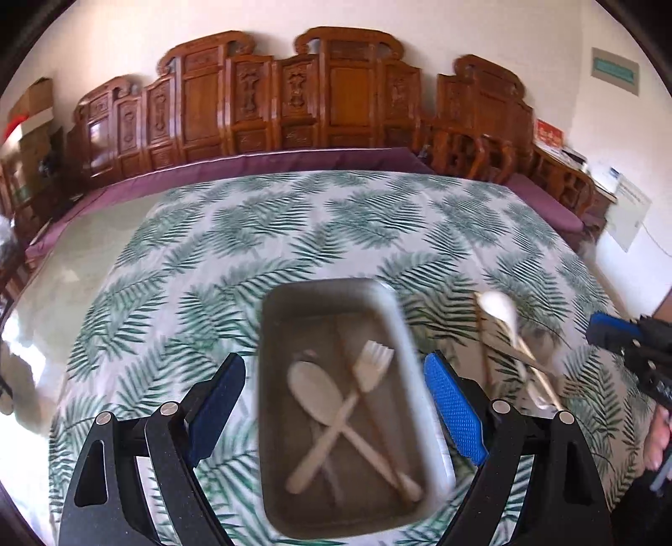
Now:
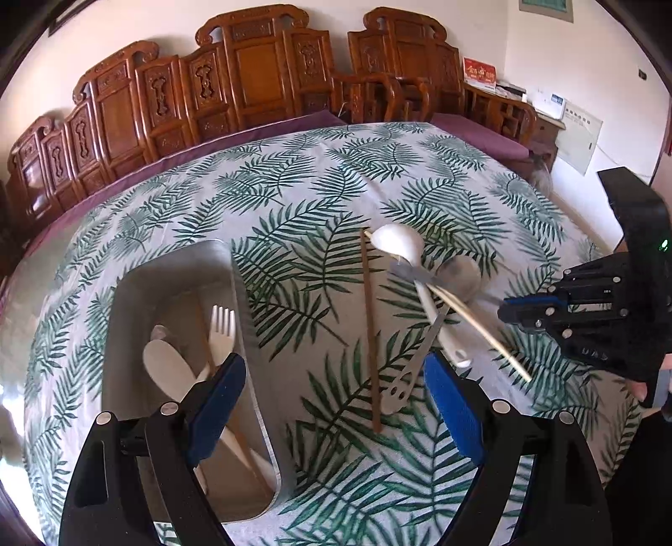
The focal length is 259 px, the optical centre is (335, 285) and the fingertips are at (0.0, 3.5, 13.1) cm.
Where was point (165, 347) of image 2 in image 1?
[316, 370]
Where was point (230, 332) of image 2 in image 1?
[382, 366]
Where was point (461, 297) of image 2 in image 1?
[539, 363]
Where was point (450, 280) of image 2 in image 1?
[535, 348]
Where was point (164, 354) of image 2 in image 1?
[315, 377]
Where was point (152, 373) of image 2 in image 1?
[299, 393]
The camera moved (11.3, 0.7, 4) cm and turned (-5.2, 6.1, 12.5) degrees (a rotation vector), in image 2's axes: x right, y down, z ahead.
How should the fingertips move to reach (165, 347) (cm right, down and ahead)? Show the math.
Match in image 1: (316, 370)
Lens distortion: too large to triangulate
Depth by eye ≈ 17.1 cm
Right of the camera ≈ -13.7 cm
Down from the camera ≈ 4.9 cm
Offset = (right, down, depth) - fingertips = (-13.7, 4.9, 17.1) - (0.0, 3.5, 13.1) = (-13.7, 1.4, 4.0) cm
Between the fingers? no
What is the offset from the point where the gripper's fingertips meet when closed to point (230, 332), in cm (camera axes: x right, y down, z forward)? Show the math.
Match in image 1: (382, 366)
Lens distortion: too large to triangulate
Depth by eye ≈ 19.1 cm
Right of the camera ≈ -8.3 cm
Down from the camera ≈ 3.7 cm
Offset = (right, down, depth) - fingertips = (-8.3, 3.7, 19.1) - (0.0, 3.5, 13.1) = (-8.3, 0.2, 6.0) cm
Between the fingers? no
